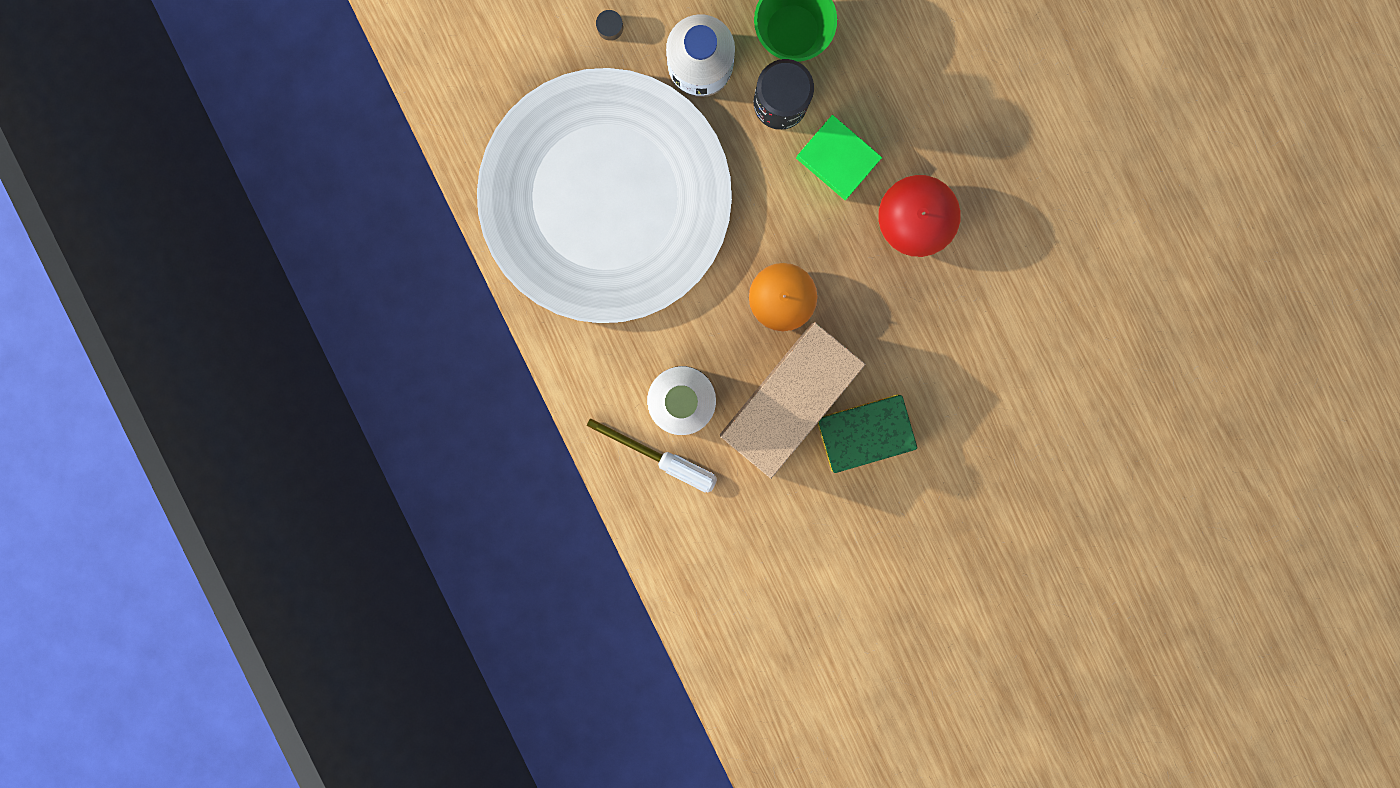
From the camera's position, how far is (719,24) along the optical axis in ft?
7.015

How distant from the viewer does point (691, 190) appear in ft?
7.398

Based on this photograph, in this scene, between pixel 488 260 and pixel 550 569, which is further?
pixel 550 569

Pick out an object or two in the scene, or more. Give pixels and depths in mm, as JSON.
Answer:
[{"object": "bottle", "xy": [681, 400], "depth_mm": 2096}, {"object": "screwdriver", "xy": [665, 460], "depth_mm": 2249}]

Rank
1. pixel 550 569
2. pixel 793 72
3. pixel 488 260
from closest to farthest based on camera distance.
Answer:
pixel 793 72 → pixel 488 260 → pixel 550 569

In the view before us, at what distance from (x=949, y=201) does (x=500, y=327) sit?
1.100 m

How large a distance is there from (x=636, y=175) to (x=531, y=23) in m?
0.181

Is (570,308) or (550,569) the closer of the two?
(570,308)

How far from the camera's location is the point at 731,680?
227.2 cm

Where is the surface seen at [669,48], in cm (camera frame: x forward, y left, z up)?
(214.0, 2.8, 32.0)

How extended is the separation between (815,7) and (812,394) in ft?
1.238

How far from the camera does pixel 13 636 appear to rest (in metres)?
3.178

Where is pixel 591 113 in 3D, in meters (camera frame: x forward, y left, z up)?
(2.254, 0.106, 0.273)

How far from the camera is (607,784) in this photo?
318.2 cm

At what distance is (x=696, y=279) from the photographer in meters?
2.241

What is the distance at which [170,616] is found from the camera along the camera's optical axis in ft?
10.426

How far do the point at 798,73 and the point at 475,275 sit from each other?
1124 millimetres

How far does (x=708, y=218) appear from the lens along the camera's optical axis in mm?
2248
